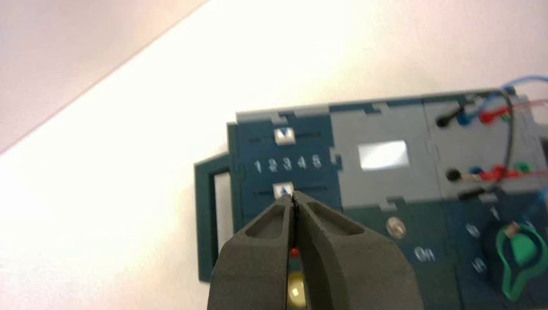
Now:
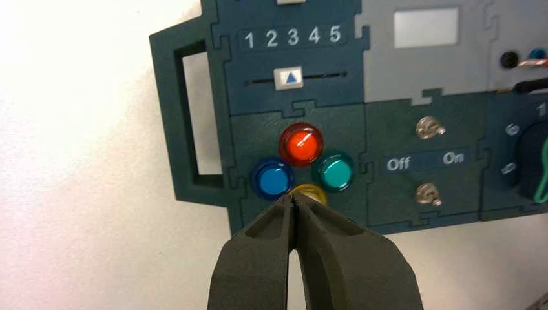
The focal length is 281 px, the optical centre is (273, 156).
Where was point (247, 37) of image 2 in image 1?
[256, 164]
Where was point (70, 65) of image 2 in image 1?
[140, 180]
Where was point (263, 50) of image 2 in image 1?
[266, 171]
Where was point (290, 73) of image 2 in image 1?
[283, 186]
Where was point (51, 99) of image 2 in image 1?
[122, 204]
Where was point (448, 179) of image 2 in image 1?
[423, 272]
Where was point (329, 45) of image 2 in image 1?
[313, 169]
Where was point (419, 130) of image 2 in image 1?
[389, 229]
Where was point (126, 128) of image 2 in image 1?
[170, 226]
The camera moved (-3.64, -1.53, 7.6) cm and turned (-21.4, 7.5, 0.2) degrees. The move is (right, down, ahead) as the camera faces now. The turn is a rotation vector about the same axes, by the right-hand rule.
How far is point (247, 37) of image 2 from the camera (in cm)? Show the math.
In image 1: (256, 164)
Lens distortion: small
Without the rotation = (256, 164) rotated by (21.4, -7.5, -0.2) degrees = (216, 54)
Shift in x = 216 - 247 = -31 px
Pixels from centre = 216 - 273 = -57 px
Depth = (focal length * move right - pixels from centre * move ahead) / shift = (281 * (-3.64) - (-57) * 7.6) / (-31) = (-1022.84 - (-433.2)) / (-31) = -589.64 / (-31) = 19.0 cm
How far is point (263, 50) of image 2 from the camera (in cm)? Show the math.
In image 1: (266, 171)
Lens distortion: small
Without the rotation = (266, 171) rotated by (21.4, -7.5, -0.2) degrees = (227, 62)
Shift in x = 227 - 263 = -36 px
Pixels from centre = 227 - 273 = -46 px
Depth = (focal length * move right - pixels from centre * move ahead) / shift = (281 * (-3.64) - (-46) * 7.6) / (-36) = (-1022.84 - (-349.6)) / (-36) = -673.24 / (-36) = 18.7 cm
